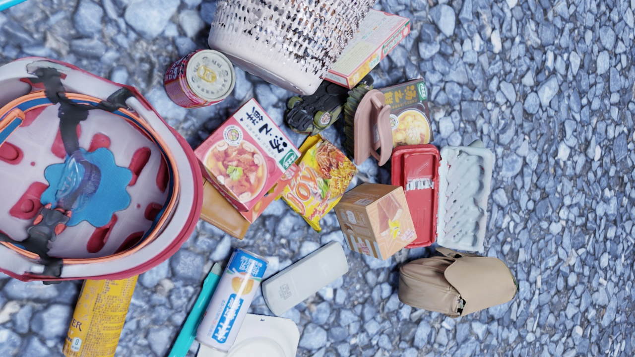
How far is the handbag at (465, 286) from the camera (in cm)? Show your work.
Edge pixels: (399, 270), (516, 293)
Actual span ~ 21.2 cm
Span in the image = sqrt((516 - 399)**2 + (293 - 270)**2) = 119 px
Focal length ~ 460 px
Depth = focal length * actual span / span in the image = 460 * 21.2 / 119 = 81.9 cm
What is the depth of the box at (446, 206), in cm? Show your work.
Edge pixels: (474, 140), (474, 251)
Actual span ~ 18.3 cm
Span in the image = 251 - 140 = 111 px
Depth = focal length * actual span / span in the image = 460 * 18.3 / 111 = 75.8 cm
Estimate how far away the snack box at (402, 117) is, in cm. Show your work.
Edge pixels: (401, 83), (416, 144)
Actual span ~ 10.9 cm
Span in the image = sqrt((416 - 401)**2 + (144 - 83)**2) = 63 px
Depth = focal length * actual span / span in the image = 460 * 10.9 / 63 = 79.6 cm
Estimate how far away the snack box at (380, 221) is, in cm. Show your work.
Edge pixels: (362, 183), (390, 256)
Actual span ~ 12.7 cm
Span in the image = sqrt((390 - 362)**2 + (256 - 183)**2) = 78 px
Depth = focal length * actual span / span in the image = 460 * 12.7 / 78 = 74.9 cm
